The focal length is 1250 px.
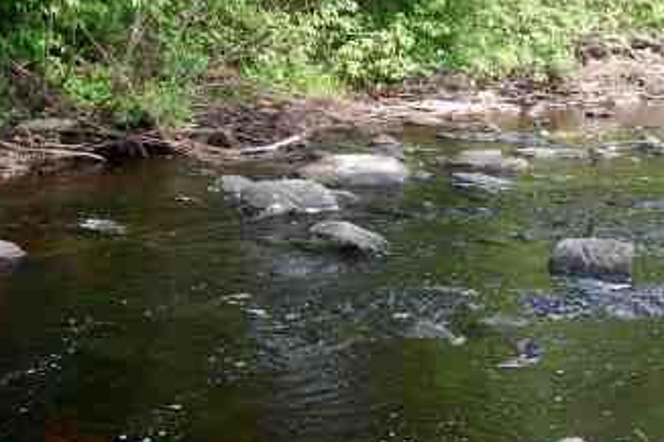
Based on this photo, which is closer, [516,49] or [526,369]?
[526,369]

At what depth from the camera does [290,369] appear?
291 inches

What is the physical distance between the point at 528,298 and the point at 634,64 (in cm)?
1268

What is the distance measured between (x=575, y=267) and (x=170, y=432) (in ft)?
12.7

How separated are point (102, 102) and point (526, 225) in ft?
17.3

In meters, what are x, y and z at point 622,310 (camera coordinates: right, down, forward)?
(1.96, 0.60, 8.29)

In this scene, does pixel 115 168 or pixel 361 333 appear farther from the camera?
pixel 115 168

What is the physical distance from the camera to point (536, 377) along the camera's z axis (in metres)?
7.07

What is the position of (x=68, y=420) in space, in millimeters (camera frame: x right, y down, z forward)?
(-1374, 1052, 6715)

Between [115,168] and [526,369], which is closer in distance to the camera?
[526,369]

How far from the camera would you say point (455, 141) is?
50.3ft

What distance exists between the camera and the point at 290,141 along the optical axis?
14.4 metres

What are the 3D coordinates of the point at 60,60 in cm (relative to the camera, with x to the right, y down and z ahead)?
(-293, -174, 1418)

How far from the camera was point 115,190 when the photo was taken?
12.4m

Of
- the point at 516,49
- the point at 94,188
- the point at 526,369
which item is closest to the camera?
the point at 526,369

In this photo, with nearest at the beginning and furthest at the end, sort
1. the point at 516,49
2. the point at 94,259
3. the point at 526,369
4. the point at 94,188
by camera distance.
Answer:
the point at 526,369 < the point at 94,259 < the point at 94,188 < the point at 516,49

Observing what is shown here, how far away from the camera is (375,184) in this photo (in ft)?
41.7

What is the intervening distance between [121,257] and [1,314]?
1558 millimetres

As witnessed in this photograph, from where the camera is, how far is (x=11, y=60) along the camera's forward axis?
45.9ft

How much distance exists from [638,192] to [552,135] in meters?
3.84

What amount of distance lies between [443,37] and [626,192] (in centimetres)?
625

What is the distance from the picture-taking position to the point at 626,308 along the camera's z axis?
832cm

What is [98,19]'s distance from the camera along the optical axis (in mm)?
14155
